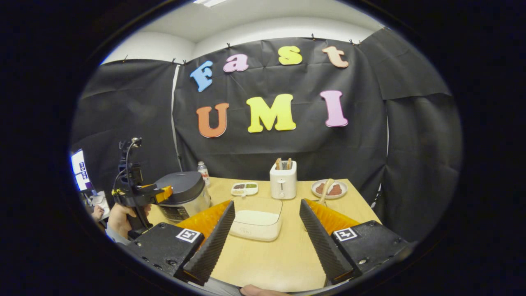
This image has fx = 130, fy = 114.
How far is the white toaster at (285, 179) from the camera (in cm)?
62.1
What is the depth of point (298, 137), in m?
0.905
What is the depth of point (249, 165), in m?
1.008
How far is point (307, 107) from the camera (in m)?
0.867
